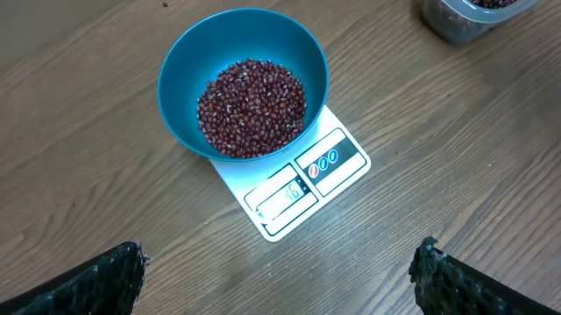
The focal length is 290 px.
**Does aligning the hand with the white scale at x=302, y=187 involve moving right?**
yes

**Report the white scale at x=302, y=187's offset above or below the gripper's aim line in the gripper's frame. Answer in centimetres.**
down: 10.3 centimetres

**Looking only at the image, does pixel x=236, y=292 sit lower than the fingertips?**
yes

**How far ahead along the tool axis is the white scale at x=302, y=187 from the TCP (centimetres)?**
21.0 centimetres

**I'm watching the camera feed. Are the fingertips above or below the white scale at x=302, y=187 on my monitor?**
below

